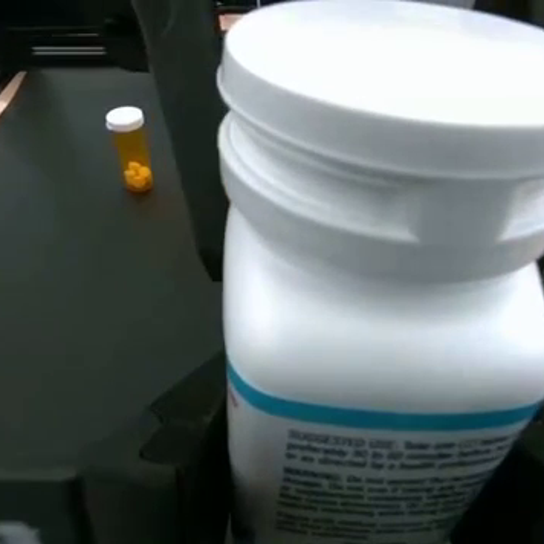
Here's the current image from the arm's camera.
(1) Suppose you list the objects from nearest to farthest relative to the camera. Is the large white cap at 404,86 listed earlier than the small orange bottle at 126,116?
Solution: Yes
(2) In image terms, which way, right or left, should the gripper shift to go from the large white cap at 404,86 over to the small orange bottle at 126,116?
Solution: Left
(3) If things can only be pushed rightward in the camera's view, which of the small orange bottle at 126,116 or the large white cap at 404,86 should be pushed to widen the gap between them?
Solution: The large white cap
